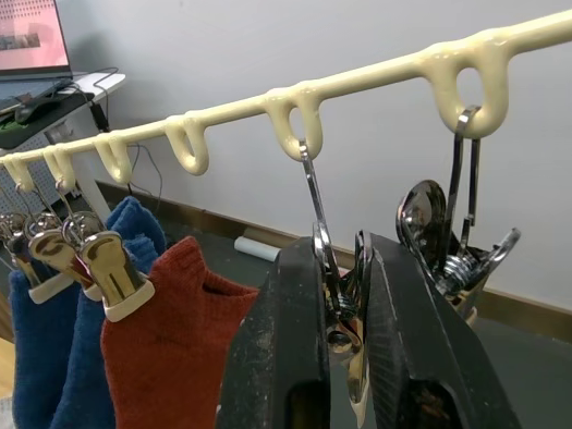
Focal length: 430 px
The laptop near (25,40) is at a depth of 111.8 cm.
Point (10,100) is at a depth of 103.3 cm.
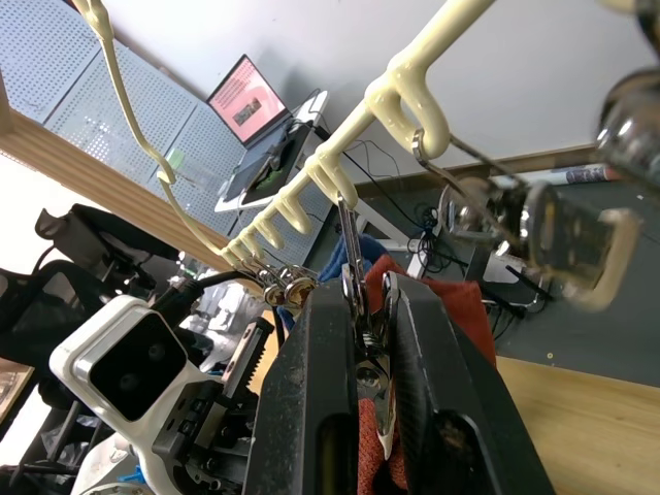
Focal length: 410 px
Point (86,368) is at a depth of 17.9 cm.
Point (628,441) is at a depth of 27.0 cm.
